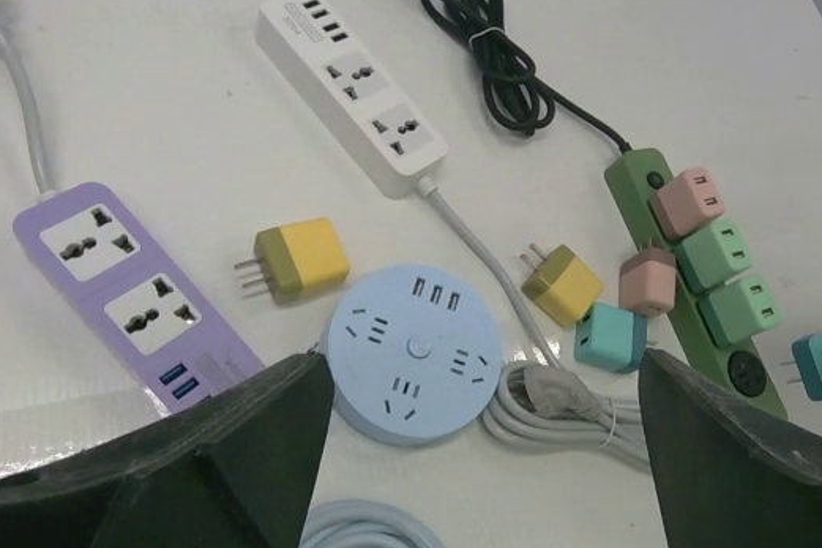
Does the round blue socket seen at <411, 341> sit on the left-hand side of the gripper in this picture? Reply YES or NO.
YES
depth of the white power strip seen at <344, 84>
414 millimeters
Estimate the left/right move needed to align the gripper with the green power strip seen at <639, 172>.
right: 111 millimeters
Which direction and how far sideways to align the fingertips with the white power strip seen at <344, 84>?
left: 106 millimeters
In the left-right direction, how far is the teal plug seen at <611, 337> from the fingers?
right: 78 millimeters
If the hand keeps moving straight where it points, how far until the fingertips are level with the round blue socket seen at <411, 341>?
124 millimeters
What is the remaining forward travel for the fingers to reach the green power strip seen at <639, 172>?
310 millimeters
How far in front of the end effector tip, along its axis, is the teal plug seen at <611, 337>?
165 millimeters
